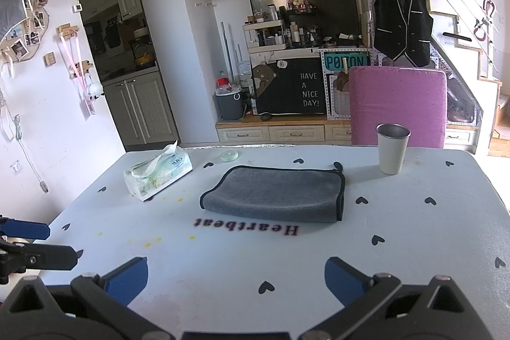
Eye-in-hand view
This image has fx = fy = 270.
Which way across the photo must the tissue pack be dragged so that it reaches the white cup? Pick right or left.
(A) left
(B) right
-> (B)
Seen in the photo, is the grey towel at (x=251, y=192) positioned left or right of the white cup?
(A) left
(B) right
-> (A)
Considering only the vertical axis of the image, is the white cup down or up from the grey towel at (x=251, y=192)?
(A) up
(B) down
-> (A)
